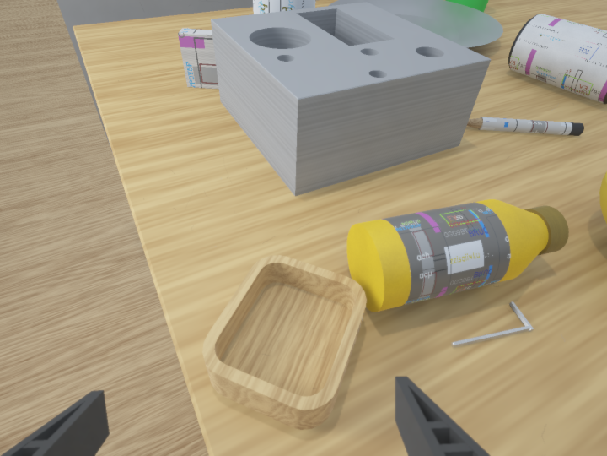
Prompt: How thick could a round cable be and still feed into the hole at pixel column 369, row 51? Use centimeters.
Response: 1.5

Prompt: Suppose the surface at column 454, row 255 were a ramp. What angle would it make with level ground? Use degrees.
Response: 45

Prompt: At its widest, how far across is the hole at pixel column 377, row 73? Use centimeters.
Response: 1.3

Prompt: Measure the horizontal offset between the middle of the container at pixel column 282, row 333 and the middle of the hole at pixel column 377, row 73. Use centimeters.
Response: 17.9

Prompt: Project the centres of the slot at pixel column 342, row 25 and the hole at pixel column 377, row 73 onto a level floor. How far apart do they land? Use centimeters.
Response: 10.9

